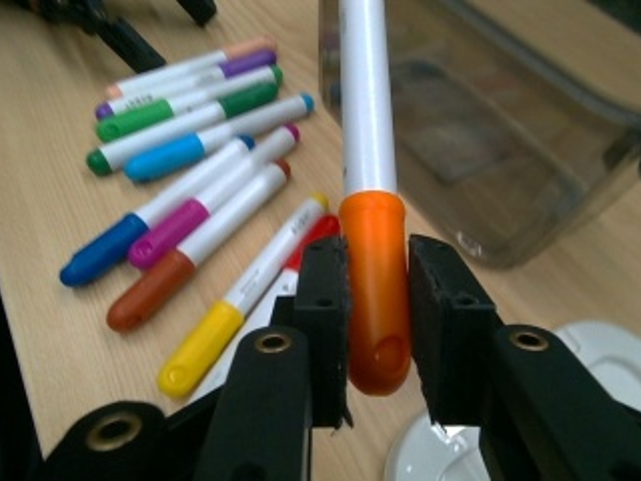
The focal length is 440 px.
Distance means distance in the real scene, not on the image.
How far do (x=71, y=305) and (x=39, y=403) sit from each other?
0.047m

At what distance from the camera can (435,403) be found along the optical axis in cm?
7.6

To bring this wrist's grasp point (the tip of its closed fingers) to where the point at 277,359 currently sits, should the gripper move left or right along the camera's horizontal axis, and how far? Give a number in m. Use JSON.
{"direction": "left", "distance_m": 0.020}

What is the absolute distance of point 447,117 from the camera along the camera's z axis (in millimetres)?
222

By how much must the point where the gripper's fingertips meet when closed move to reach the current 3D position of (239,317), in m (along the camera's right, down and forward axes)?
(-0.053, 0.031, 0.101)

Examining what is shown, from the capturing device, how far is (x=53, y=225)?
247 mm

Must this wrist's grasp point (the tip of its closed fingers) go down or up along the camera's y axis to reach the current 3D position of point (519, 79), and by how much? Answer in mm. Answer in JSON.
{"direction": "up", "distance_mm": 70}

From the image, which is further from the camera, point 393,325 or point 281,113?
point 281,113

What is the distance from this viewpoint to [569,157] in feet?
0.568

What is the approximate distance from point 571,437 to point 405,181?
238 millimetres

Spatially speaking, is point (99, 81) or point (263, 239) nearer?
point (263, 239)

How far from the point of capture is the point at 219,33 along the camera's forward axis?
1.209 ft

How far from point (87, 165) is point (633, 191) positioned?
37.5 centimetres

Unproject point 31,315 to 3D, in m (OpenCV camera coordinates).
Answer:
(-0.140, 0.037, 0.217)

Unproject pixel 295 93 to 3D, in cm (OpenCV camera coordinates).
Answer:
(-1.9, -11.2, 33.3)

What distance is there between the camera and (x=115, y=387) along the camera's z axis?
0.201 meters

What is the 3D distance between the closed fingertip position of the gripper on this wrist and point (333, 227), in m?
0.139

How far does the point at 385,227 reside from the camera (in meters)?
0.098

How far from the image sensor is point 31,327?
213 millimetres

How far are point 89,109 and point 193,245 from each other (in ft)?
0.479

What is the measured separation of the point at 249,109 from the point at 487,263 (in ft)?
0.618

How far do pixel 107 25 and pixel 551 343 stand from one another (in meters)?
0.326

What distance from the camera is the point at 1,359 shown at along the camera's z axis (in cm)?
23.7

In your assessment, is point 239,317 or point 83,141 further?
point 83,141

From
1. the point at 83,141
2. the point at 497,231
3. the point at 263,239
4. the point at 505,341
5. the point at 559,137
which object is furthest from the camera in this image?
the point at 83,141

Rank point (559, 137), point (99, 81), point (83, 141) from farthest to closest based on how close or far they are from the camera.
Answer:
1. point (99, 81)
2. point (83, 141)
3. point (559, 137)

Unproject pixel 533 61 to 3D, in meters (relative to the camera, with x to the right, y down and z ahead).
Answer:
(0.078, -0.066, 0.156)
